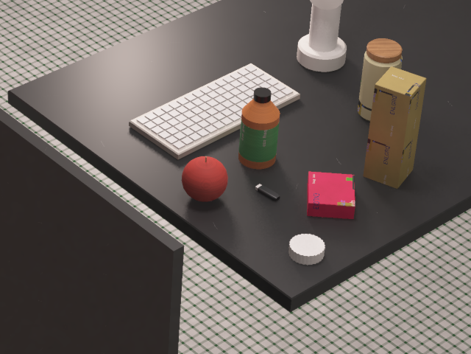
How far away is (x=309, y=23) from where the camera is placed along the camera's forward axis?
11.559 ft

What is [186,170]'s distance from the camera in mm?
3019

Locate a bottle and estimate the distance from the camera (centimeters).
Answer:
(259,131), 308.3 centimeters

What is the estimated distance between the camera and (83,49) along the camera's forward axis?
4.92 m

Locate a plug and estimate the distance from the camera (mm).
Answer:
(267,192), 3063 mm

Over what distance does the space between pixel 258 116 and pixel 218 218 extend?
0.19 m

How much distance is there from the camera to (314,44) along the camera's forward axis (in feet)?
11.08

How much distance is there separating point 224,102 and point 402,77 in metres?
0.37

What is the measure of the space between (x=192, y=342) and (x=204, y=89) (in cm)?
88.6

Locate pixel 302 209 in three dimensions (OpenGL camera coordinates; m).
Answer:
(0.112, -0.054, -3.048)

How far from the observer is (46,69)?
4833 millimetres

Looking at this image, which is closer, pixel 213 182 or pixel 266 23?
pixel 213 182

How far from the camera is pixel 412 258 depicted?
4.29 meters

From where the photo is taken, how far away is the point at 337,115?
129.03 inches

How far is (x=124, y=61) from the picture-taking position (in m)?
3.38

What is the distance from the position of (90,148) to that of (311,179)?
0.39 m

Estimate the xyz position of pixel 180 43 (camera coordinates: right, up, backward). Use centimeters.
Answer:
(-10.4, 25.4, -343.9)

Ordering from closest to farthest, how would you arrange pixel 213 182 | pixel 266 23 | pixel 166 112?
pixel 213 182, pixel 166 112, pixel 266 23

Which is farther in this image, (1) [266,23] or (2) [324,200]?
(1) [266,23]
